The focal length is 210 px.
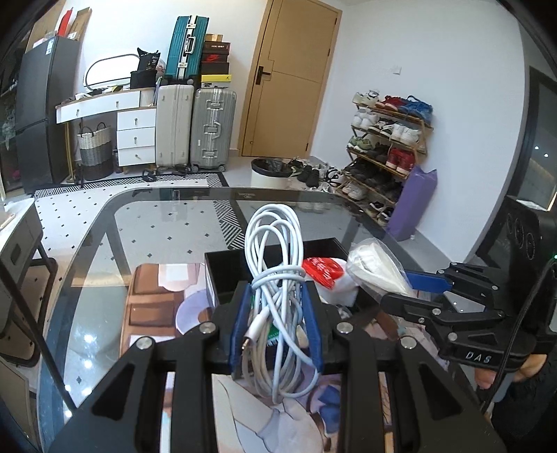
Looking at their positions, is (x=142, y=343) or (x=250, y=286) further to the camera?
(x=250, y=286)

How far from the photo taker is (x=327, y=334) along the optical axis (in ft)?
0.249

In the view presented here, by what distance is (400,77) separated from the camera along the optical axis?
4.136 ft

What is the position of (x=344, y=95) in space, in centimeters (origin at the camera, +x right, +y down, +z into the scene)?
(73.9, -150.1, 193.4)

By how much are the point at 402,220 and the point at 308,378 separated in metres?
1.444

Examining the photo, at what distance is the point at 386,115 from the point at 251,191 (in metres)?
1.488

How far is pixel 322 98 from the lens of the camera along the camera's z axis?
7.295 feet

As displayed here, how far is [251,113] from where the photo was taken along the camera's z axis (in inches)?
80.99

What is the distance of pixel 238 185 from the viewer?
1.655 metres

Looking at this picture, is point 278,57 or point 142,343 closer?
point 142,343

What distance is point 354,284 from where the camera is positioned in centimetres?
22.3

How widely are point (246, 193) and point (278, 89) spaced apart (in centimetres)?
206.2

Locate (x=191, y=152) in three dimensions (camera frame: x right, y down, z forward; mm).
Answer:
(-731, -675, 1632)

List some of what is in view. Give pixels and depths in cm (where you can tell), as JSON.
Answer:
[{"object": "white bin", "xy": [268, 174], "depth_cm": 118.6}, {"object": "shoe rack", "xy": [386, 146], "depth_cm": 147.3}, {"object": "glass table", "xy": [146, 223]}, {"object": "red-and-white packet", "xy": [322, 272], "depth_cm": 22.2}, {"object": "coiled white charging cable", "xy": [273, 244]}, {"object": "black open box", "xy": [223, 268], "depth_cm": 23.3}]

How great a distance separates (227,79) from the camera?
4.727 feet

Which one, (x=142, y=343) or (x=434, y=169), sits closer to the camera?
(x=142, y=343)

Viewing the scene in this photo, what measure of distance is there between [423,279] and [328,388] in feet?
0.492

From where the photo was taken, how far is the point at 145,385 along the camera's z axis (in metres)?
0.045
